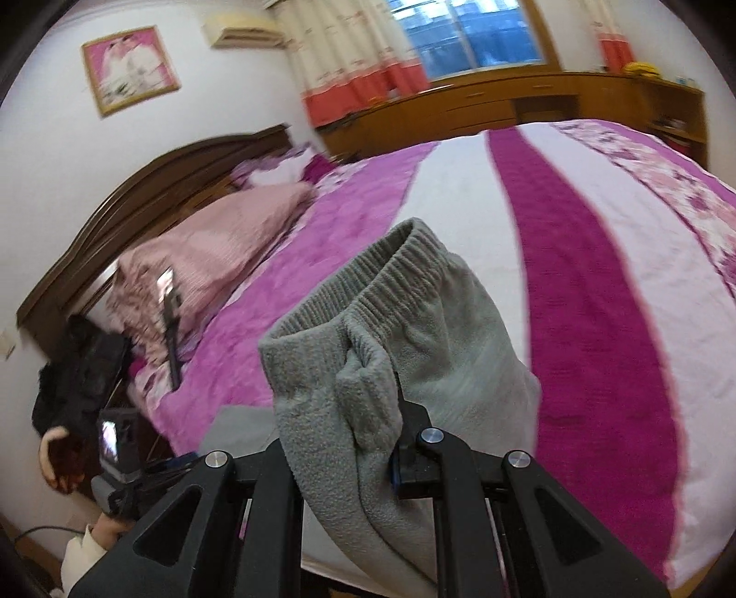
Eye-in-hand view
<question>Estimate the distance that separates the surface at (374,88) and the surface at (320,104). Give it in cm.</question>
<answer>50</answer>
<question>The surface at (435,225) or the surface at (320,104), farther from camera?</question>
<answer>surface at (320,104)</answer>
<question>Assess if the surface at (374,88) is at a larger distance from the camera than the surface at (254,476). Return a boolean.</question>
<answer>true</answer>
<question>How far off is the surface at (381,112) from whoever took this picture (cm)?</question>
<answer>196</answer>
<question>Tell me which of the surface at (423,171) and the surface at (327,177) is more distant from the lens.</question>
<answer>surface at (327,177)</answer>
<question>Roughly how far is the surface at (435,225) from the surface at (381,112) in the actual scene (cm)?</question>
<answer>201</answer>
